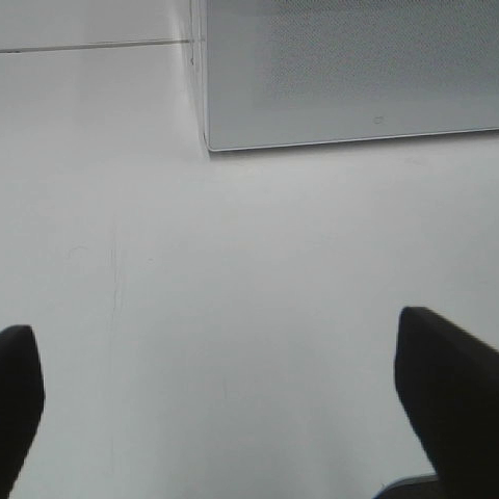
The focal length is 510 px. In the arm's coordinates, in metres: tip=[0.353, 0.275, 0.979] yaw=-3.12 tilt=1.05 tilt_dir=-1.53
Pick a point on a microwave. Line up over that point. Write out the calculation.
Microwave: at (291, 72)
Going straight down, the gripper lands: below the image
Gap right in the image: about 0.065 m
Gap up in the image: about 0.356 m
Image right, in the arm's axes = (cos(yaw), sin(yaw)) = (cos(-3.12), sin(-3.12)) = (-1.000, -0.022)
Image up, in the arm's axes = (-sin(yaw), cos(yaw)) = (0.022, -1.000)
Move = gap right * image right + gap up * image up = 0.065 * (-1.000, -0.022) + 0.356 * (0.022, -1.000) = (-0.057, -0.357) m
Goal = tip + move = (0.353, 0.275) + (-0.057, -0.357) = (0.296, -0.082) m
Distance to move = sqrt((-0.057)^2 + (-0.357)^2) = 0.362 m
Lined up to begin with (within 0.02 m)? 0.362 >= 0.02, so no
